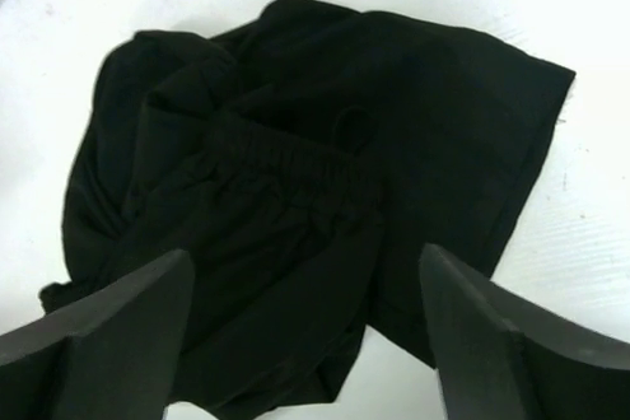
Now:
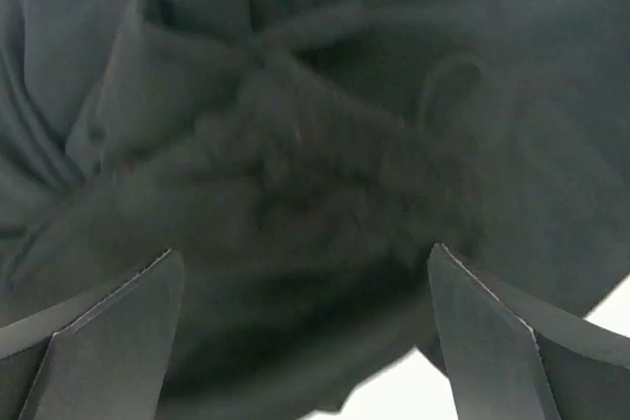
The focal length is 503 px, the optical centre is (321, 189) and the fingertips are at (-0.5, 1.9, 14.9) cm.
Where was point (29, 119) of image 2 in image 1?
[100, 198]
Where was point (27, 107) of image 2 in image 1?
[99, 191]
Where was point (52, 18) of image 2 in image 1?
[111, 134]
